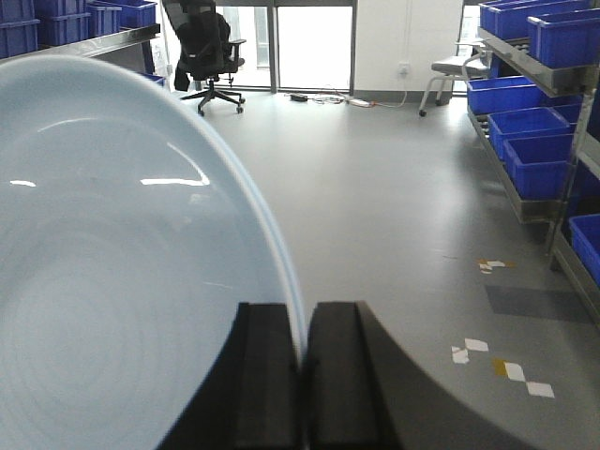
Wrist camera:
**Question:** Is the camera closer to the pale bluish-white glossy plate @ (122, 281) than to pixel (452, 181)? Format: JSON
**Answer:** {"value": true}

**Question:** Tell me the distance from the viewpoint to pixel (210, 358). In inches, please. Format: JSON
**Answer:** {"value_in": 5.8}

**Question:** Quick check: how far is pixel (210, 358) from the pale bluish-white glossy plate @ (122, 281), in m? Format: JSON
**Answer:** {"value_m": 0.043}

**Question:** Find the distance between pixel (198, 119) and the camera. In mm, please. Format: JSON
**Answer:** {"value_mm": 134}

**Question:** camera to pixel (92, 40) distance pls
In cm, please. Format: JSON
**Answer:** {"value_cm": 290.7}

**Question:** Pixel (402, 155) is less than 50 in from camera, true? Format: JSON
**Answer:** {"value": false}

